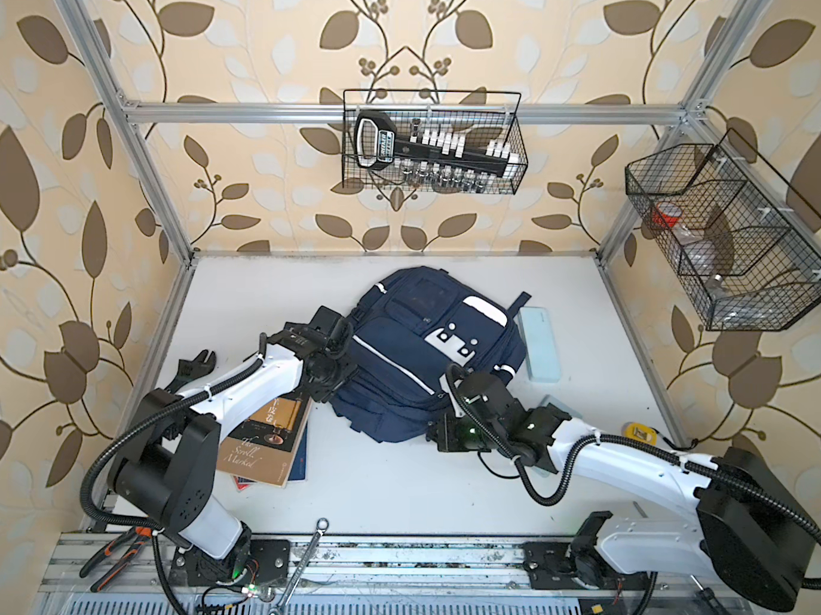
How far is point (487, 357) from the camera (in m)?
0.96
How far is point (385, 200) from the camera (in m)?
1.13
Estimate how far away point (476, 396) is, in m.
0.66
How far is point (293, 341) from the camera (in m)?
0.66
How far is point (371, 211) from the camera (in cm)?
115.0
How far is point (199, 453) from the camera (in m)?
0.44
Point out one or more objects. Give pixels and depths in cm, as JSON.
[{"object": "dark blue book", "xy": [299, 463], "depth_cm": 85.1}, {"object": "black adjustable wrench", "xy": [202, 365], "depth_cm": 99.9}]
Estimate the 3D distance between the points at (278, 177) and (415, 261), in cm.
42.7
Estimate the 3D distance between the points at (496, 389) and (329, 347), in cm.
27.4
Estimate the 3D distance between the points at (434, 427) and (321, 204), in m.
0.63
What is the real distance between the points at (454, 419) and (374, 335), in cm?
29.8
